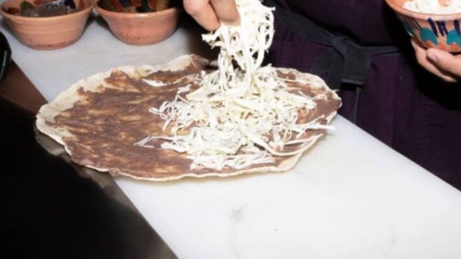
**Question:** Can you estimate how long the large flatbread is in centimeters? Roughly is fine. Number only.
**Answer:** 34

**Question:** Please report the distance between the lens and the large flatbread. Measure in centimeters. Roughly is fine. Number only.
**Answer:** 112

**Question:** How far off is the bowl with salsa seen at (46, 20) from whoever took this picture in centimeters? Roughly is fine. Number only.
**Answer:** 128

